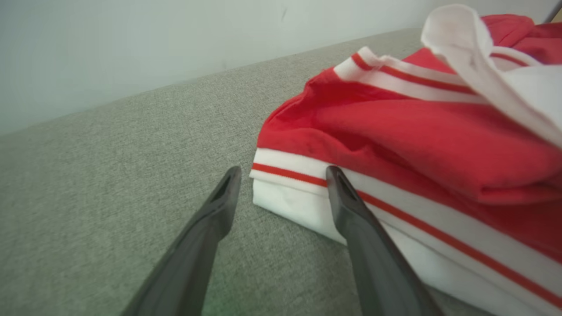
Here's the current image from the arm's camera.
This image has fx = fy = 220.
1. What's the range from the camera to the spot at pixel (x=304, y=61)? Give it in centimeters. Format: JSON
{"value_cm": 21.4}
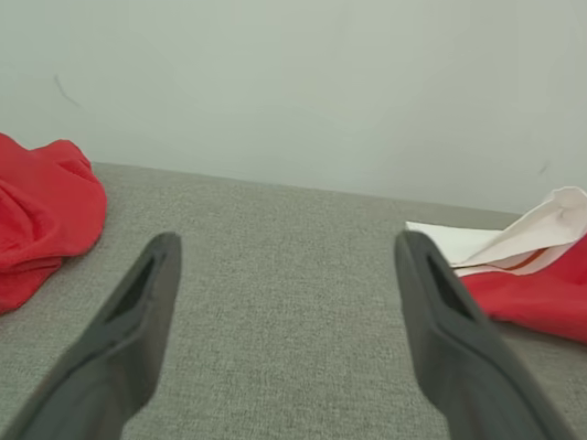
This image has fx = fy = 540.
2. What's the range from the camera to the spot at pixel (x=511, y=313)? Give it in centimeters. Format: JSON
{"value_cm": 29.1}
